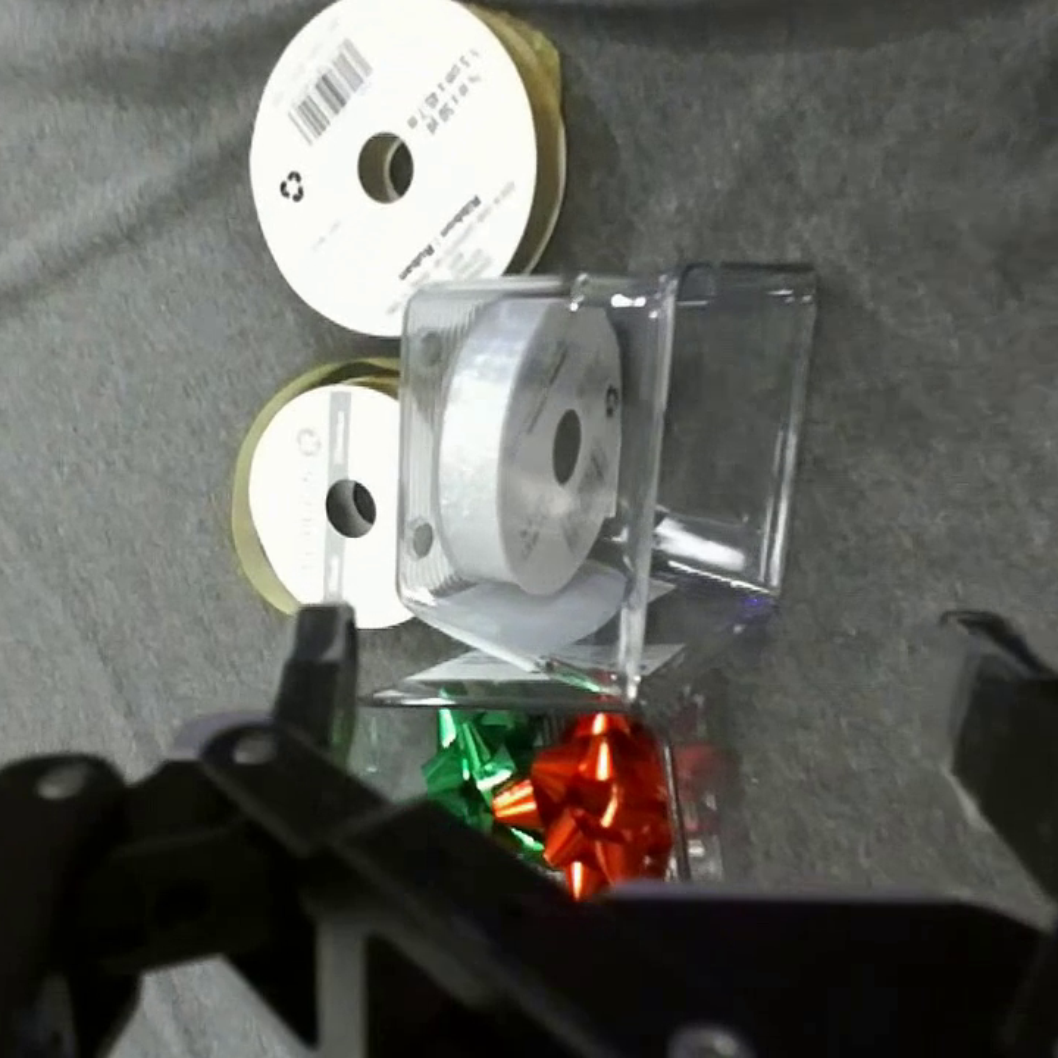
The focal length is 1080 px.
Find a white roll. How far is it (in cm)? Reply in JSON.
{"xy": [532, 391], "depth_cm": 25.7}
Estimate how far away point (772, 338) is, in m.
0.294
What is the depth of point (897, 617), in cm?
30.7
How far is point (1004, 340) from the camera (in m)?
0.279
